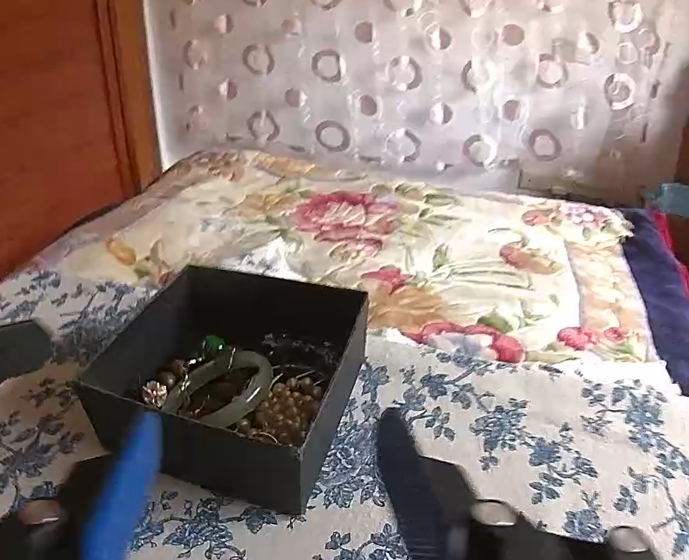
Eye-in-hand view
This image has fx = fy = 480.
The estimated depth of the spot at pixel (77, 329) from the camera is 0.342 m.
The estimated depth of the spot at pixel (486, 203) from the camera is 1.284 m.
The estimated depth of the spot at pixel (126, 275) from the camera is 0.877 m.
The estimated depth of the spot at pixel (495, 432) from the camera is 0.269 m.
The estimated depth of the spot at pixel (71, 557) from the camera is 0.058 m.
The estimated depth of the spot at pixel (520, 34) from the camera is 1.688 m.
